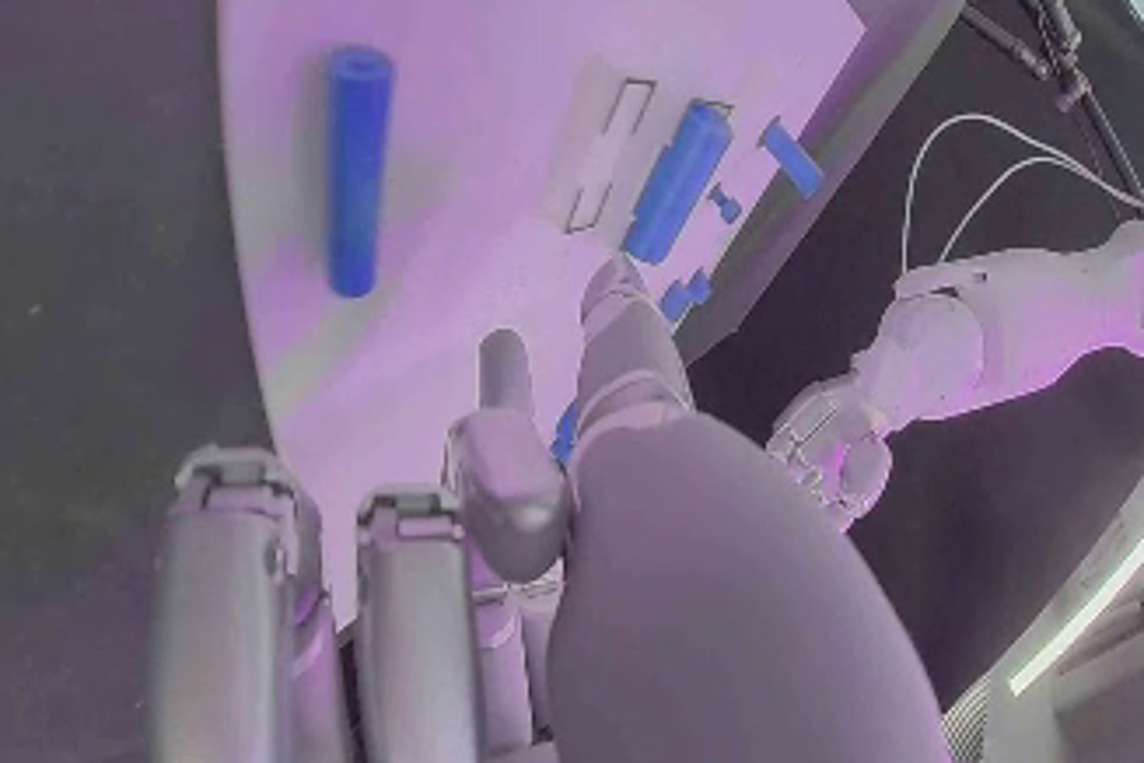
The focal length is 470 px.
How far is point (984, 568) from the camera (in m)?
0.89
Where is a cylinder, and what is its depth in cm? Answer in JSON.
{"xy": [355, 162], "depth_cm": 8.3}
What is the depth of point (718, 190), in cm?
26.3
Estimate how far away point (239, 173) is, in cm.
7.5
